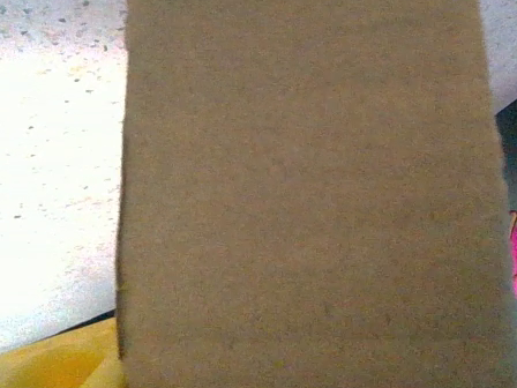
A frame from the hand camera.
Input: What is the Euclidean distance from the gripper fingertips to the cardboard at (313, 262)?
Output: 1.7 inches
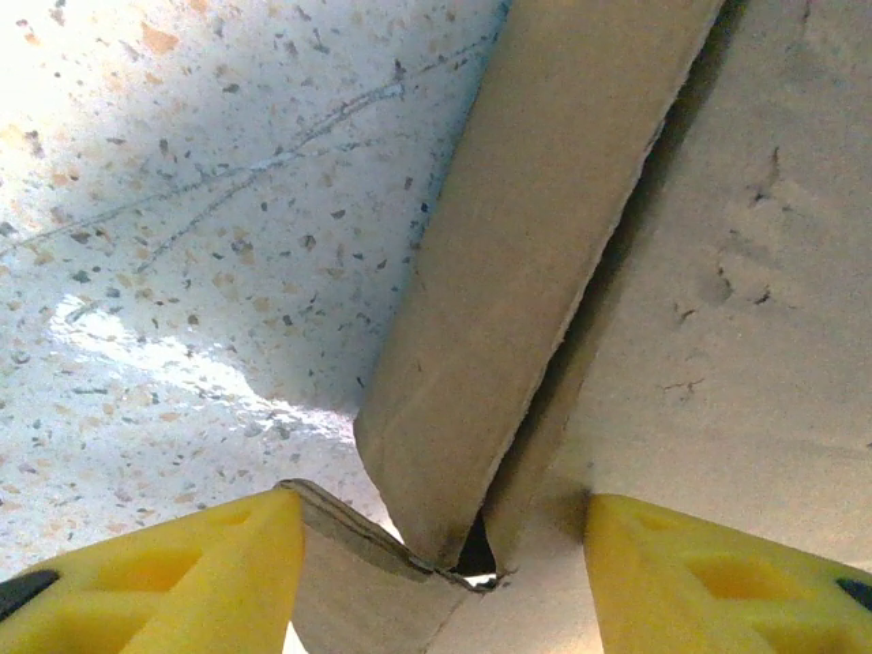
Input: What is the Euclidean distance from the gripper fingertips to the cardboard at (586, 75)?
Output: 3.0 inches
